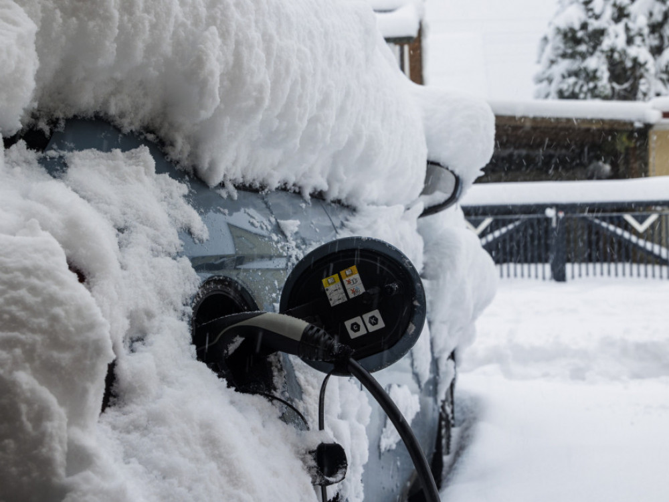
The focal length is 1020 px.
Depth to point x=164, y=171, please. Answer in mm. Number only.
1234

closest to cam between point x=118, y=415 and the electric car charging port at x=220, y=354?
point x=118, y=415

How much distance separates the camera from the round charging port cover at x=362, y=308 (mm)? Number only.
1365

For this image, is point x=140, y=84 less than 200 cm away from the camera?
Yes

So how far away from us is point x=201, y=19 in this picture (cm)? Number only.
123.1

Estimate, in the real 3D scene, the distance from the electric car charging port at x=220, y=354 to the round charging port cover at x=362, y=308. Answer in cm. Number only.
22.7

